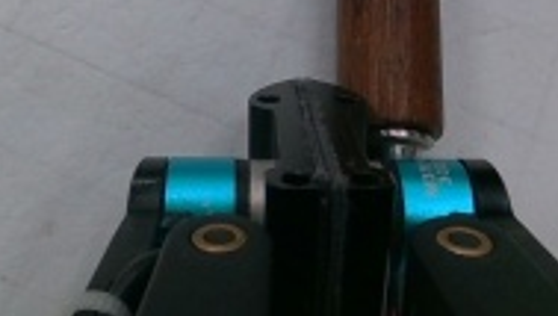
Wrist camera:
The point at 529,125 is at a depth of 4.6 in.
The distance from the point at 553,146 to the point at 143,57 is 3.0 in.
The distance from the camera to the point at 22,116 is 4.4 in.
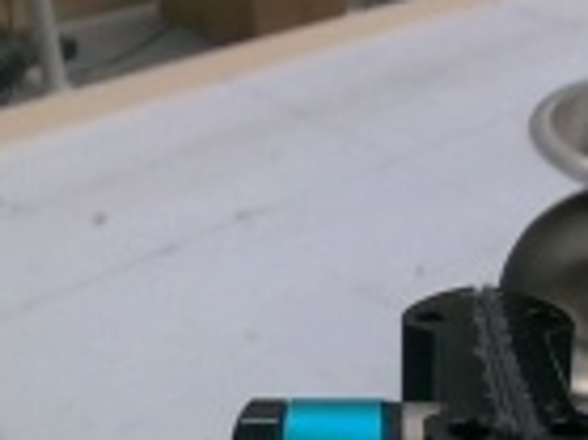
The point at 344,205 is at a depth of 14.3 in.
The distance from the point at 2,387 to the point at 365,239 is 5.4 in.
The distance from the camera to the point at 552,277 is 9.2 in.
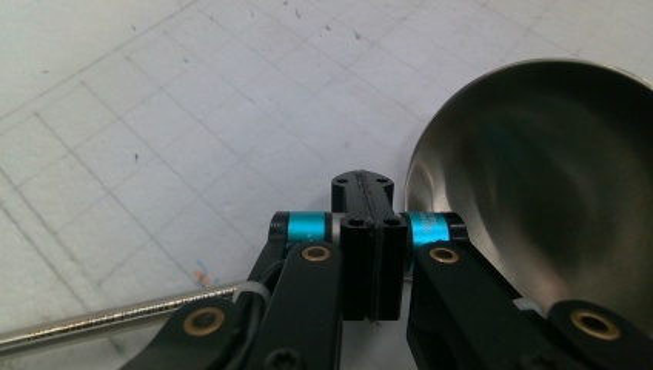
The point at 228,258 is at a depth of 4.2 in.
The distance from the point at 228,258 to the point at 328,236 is 1.7 in.
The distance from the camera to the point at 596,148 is 3.5 in.
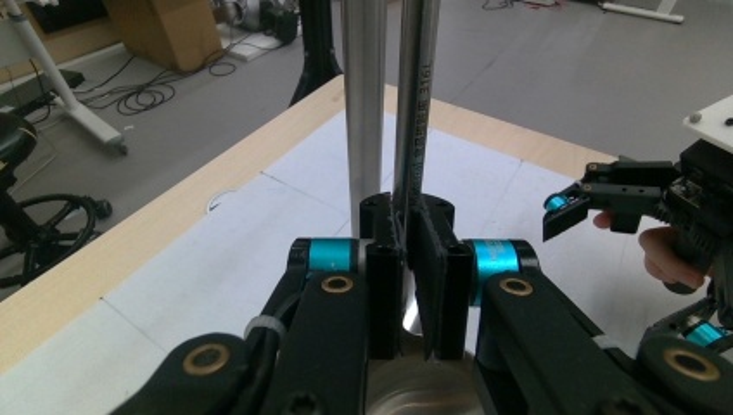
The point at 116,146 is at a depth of 57.8 in.
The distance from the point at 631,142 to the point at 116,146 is 82.9 in.
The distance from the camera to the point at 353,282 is 2.8 in.
